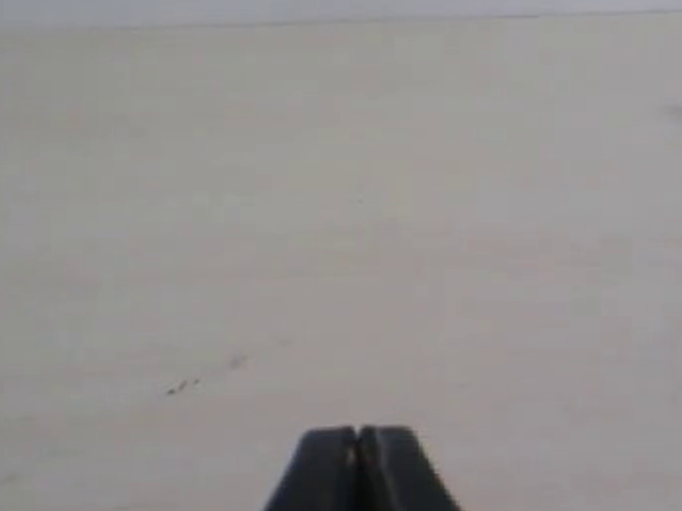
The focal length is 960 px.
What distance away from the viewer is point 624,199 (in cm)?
48.5

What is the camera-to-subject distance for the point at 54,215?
1.541 ft

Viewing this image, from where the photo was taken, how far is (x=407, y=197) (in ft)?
1.590

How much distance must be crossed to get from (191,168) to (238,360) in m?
0.153

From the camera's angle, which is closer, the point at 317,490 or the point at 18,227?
the point at 317,490

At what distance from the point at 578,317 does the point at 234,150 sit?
8.30 inches

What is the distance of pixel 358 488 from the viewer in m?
0.099

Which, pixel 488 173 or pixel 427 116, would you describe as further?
pixel 427 116

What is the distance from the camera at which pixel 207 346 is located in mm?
393

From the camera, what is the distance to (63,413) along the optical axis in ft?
1.188

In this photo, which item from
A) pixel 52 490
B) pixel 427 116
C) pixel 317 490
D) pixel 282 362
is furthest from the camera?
pixel 427 116

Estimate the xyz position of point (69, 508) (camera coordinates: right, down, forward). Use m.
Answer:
(-0.091, 0.084, 0.327)

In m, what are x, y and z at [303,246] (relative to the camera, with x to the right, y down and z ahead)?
(-0.017, -0.004, 0.450)

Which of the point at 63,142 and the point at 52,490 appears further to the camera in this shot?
the point at 63,142

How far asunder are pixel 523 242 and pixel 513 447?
13.0 cm

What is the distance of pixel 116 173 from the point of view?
0.502 m

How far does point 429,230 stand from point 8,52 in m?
0.323

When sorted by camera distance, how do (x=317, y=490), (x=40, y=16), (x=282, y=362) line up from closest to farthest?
(x=317, y=490), (x=282, y=362), (x=40, y=16)

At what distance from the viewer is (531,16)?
67.5 cm

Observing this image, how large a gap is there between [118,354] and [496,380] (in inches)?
5.92

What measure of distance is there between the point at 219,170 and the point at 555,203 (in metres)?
0.173

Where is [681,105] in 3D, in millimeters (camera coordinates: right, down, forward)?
(199, -88, 567)

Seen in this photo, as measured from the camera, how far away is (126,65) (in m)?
0.606
